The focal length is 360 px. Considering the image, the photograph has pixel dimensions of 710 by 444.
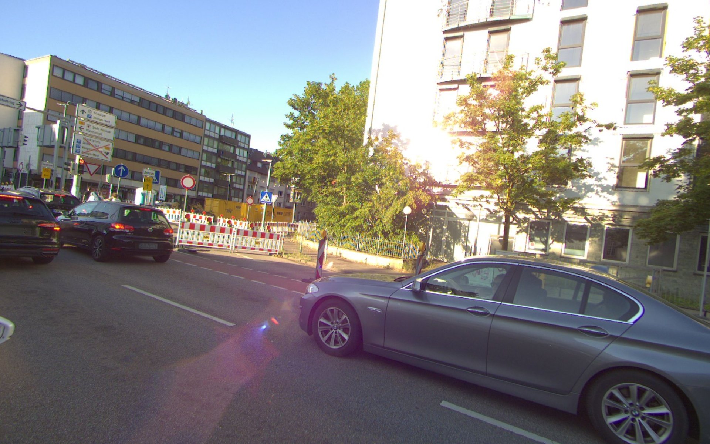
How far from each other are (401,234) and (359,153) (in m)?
4.54

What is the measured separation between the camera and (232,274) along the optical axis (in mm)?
9958

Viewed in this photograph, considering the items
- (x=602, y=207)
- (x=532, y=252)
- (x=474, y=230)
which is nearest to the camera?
(x=602, y=207)

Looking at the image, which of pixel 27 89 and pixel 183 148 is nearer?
pixel 27 89

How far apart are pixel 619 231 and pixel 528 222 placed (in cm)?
372

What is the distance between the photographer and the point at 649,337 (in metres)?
3.03

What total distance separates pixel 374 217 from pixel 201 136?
198 ft

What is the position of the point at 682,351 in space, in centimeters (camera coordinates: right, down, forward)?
(262, 92, 293)

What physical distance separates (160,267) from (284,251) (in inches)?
369

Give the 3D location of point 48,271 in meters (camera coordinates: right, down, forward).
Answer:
(-6.04, 0.73, 7.17)

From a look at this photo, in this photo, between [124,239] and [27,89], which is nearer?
[124,239]

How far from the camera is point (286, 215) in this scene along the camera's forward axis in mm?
53724

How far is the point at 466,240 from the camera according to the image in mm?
19487

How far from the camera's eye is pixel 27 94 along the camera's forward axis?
49674 millimetres

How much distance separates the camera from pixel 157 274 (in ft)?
27.5

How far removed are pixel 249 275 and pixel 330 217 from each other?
9.45m

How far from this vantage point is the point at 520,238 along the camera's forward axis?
18.2 m

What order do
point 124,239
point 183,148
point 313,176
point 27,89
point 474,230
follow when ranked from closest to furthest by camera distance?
point 124,239 < point 474,230 < point 313,176 < point 27,89 < point 183,148

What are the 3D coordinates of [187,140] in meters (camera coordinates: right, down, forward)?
(-30.37, -15.89, 65.58)

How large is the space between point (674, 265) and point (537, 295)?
16387 millimetres

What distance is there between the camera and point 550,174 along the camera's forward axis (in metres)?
12.2

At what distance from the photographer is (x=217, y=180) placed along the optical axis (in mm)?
71839

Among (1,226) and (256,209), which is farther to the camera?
(256,209)
